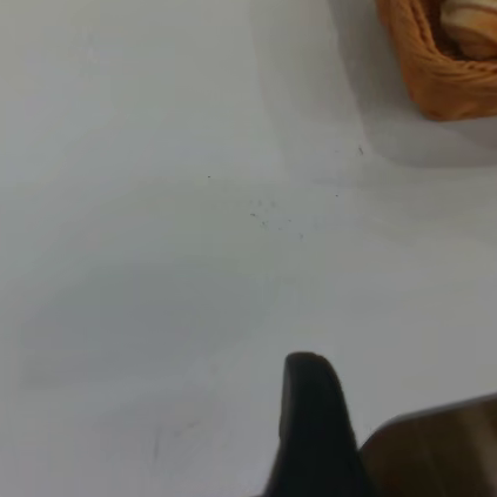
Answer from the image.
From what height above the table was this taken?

about 41.9 centimetres

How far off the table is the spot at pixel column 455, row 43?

about 2.1 centimetres

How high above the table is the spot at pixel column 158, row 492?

about 0.0 centimetres

